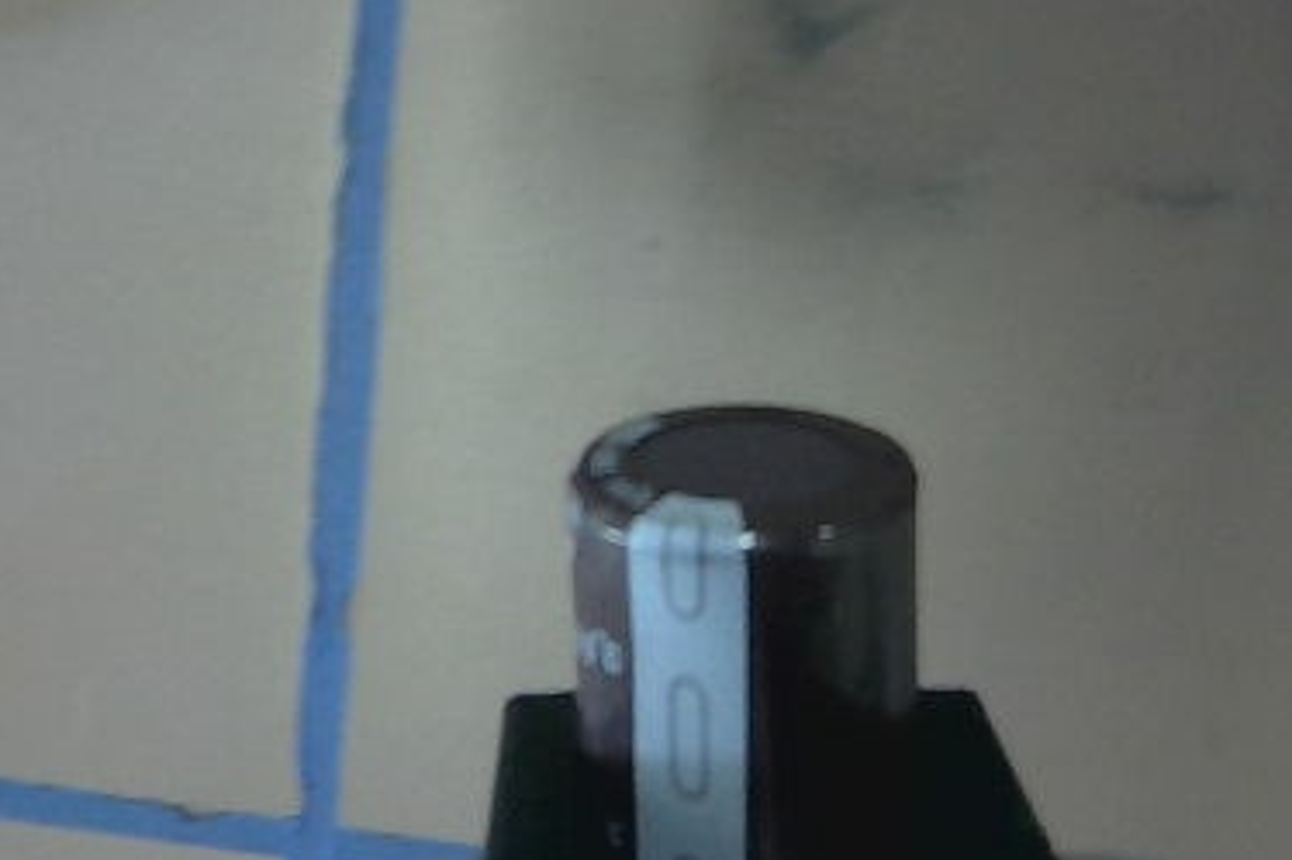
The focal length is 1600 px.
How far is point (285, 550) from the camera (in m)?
0.323
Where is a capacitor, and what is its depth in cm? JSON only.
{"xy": [747, 626], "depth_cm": 12.8}
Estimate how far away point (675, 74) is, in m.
0.295
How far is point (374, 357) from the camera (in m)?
0.312
